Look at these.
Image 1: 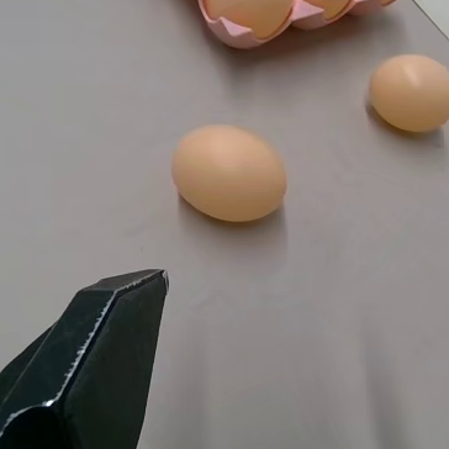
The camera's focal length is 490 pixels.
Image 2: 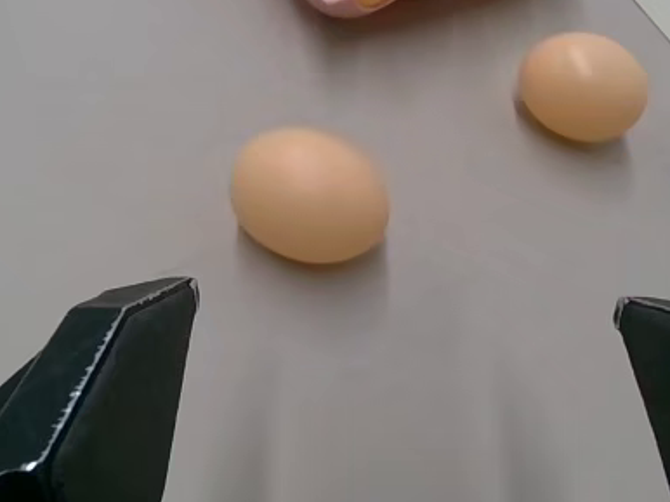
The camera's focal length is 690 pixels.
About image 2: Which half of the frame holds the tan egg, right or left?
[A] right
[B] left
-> A
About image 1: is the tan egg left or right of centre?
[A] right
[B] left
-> A
